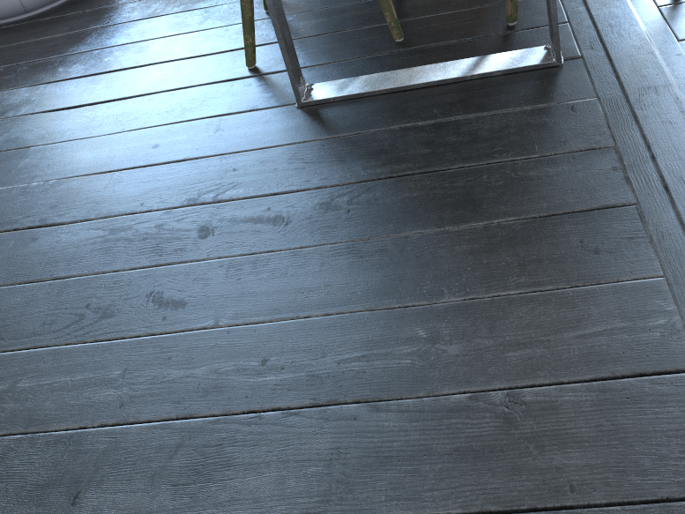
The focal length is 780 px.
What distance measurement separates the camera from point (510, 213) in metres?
1.36

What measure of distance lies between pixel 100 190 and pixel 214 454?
802mm

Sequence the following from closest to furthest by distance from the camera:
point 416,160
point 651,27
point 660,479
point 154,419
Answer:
1. point 660,479
2. point 154,419
3. point 416,160
4. point 651,27

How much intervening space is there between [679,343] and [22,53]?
7.17 feet

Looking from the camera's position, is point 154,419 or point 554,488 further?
point 154,419

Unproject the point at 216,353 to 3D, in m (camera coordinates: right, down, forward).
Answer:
(-0.20, 0.15, 1.28)

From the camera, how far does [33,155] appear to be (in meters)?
1.93

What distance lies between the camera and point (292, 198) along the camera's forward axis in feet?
5.06

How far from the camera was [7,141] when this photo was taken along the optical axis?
2.02 metres

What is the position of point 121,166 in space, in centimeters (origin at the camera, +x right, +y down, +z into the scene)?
(-51, -21, 179)

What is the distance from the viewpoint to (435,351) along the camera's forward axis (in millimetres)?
1179

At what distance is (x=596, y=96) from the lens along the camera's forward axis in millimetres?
1557

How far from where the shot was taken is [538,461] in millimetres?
1015

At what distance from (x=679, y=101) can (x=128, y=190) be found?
3.79ft

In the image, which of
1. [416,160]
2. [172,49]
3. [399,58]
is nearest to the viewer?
[416,160]

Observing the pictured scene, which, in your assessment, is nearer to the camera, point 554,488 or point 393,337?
point 554,488

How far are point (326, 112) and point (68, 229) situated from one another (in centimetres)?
61

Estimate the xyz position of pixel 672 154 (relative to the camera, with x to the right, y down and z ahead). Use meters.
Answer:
(0.59, -0.18, 1.36)

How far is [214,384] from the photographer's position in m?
1.24

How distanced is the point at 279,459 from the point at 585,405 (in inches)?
16.3

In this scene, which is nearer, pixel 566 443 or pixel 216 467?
pixel 566 443

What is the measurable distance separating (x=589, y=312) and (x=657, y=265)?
0.46ft

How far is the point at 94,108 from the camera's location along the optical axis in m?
2.05
